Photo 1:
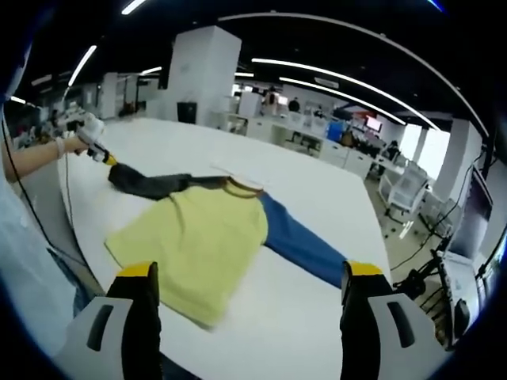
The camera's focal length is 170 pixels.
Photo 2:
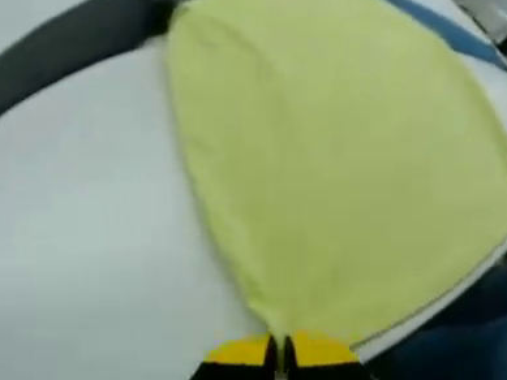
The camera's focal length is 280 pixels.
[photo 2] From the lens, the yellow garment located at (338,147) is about 0.165 m away.
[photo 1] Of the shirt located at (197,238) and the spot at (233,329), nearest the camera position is the spot at (233,329).
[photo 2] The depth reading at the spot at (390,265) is 0.142 m.
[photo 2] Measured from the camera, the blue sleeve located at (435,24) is 0.319 m away.
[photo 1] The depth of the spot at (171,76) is 2.614 m.
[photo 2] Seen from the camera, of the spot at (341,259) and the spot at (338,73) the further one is the spot at (338,73).
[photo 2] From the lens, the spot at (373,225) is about 0.148 m away.
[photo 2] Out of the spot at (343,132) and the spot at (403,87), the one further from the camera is the spot at (403,87).
